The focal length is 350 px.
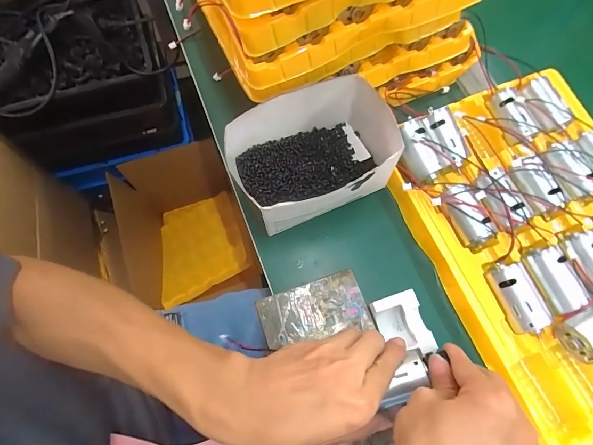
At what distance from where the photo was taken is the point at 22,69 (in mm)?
683

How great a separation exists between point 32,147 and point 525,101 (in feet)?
2.937

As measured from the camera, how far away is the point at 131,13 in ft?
2.344

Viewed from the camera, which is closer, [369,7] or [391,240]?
[369,7]

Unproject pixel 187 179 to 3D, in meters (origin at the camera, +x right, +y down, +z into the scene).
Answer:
(-0.304, -0.121, 0.977)

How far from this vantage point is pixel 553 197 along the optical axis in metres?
0.331

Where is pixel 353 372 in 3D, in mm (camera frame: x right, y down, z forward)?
(38, 101, 234)

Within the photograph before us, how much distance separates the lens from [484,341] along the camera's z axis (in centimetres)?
30.9

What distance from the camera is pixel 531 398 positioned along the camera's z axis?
0.303 meters

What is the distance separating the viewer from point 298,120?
368 millimetres

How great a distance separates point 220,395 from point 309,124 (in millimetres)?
275

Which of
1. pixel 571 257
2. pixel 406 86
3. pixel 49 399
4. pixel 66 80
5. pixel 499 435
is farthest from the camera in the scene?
pixel 66 80

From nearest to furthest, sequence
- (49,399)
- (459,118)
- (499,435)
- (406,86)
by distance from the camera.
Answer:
1. (499,435)
2. (49,399)
3. (459,118)
4. (406,86)

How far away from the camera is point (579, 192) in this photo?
33.9 cm

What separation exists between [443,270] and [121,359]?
28.4cm

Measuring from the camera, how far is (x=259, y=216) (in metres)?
0.366

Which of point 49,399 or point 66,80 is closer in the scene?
point 49,399

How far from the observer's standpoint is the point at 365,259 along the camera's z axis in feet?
1.172

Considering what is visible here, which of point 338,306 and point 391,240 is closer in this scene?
point 338,306

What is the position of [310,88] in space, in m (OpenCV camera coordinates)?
(0.014, -0.129, 0.331)

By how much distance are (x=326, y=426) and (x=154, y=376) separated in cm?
11.9

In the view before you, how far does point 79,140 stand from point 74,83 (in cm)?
12.1

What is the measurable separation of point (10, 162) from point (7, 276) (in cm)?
59.7
